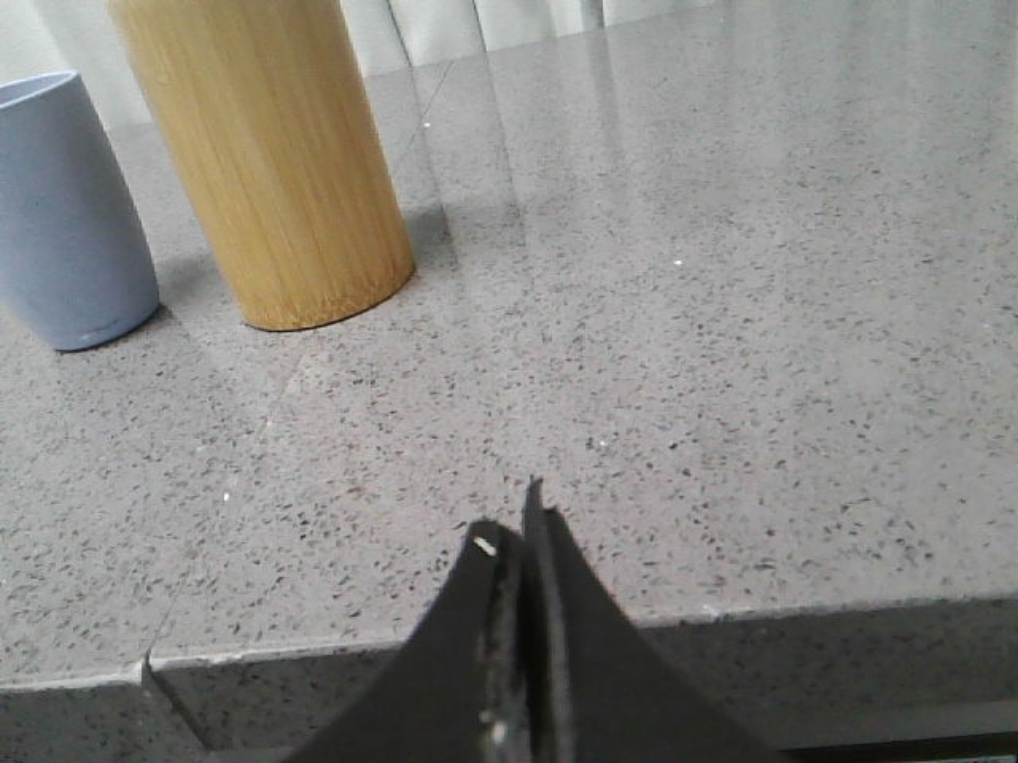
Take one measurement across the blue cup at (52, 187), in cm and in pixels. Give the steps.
Real size ≈ 12.3 cm
Edge pixels: (25, 78), (92, 347)
Size in the image = √((92 - 25)² + (347 - 78)²) = 277 px
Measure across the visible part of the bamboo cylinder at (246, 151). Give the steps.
Real size ≈ 7.7 cm
Edge pixels: (180, 178), (368, 103)
Size in the image = √((368 - 180)² + (178 - 103)²) = 202 px
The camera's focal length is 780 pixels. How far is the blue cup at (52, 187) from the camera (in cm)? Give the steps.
Distance = focal length · real size / size in the image = 780 · 12.3 / 277 = 34.6 cm
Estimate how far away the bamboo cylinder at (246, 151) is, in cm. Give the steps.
Distance = focal length · real size / size in the image = 780 · 7.7 / 202 = 29.7 cm
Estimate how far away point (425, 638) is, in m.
0.081
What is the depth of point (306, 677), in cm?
18.9
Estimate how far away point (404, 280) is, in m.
0.342
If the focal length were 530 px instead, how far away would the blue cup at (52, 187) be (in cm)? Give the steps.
Distance = focal length · real size / size in the image = 530 · 12.3 / 277 = 23.5 cm
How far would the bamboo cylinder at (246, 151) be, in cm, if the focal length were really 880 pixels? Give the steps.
Distance = focal length · real size / size in the image = 880 · 7.7 / 202 = 33.5 cm
